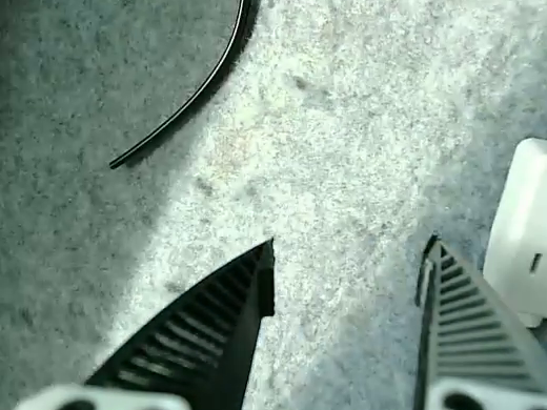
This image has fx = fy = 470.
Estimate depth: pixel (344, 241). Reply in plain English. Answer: The camera is separated from pixel (344, 241) by 17.5 cm.
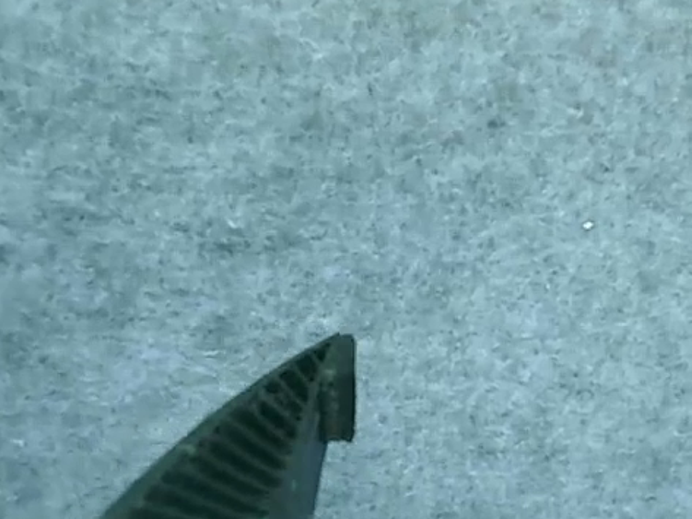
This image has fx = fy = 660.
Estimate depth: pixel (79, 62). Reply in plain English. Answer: The camera is separated from pixel (79, 62) by 14.4 cm.
